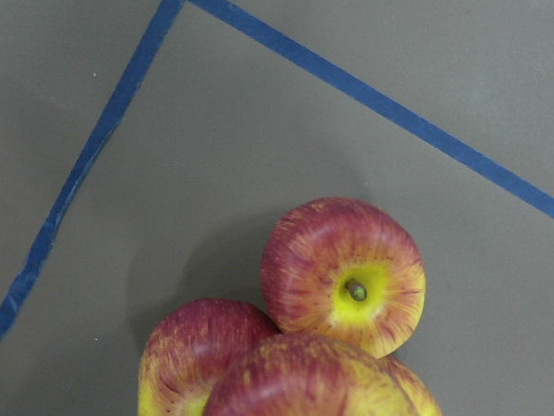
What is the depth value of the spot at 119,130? 21.3 cm
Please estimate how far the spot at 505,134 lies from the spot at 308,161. 10.8 cm
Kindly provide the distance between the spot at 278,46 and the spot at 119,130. 8.9 cm
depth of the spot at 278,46 21.6 cm
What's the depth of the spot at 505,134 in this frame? 23.3 cm
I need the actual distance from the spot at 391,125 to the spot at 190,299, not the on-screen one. 13.8 cm
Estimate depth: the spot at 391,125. 22.6 cm
